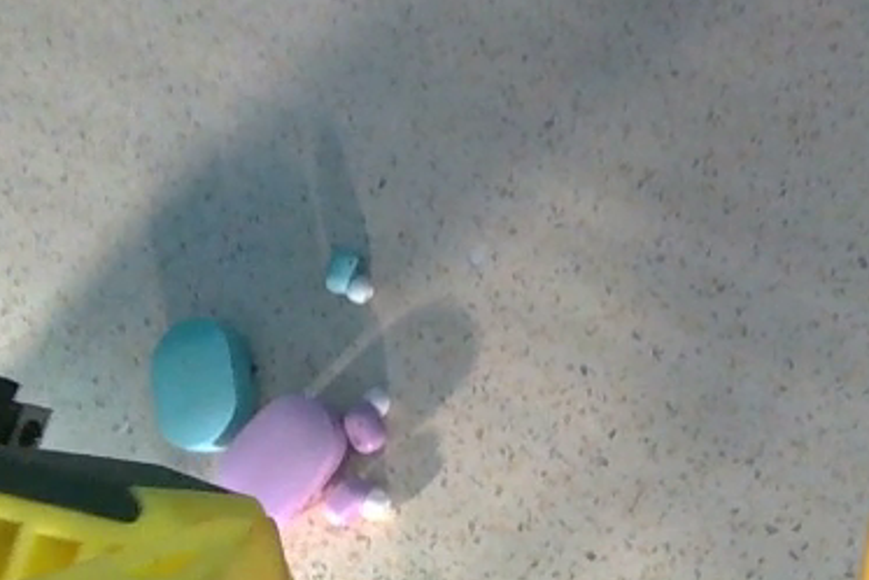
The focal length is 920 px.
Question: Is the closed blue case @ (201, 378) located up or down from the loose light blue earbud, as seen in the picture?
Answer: Down

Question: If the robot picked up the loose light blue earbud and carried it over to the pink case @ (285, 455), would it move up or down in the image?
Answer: Down

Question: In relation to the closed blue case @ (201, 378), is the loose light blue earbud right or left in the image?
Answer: Right

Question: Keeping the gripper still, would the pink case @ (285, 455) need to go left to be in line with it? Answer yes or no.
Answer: No

